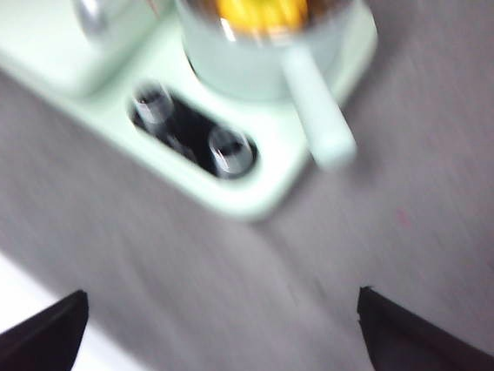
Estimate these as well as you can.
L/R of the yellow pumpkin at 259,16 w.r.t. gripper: Right
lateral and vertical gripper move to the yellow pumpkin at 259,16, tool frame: Right 32 millimetres; up 103 millimetres
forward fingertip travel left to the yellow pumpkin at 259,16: 273 millimetres
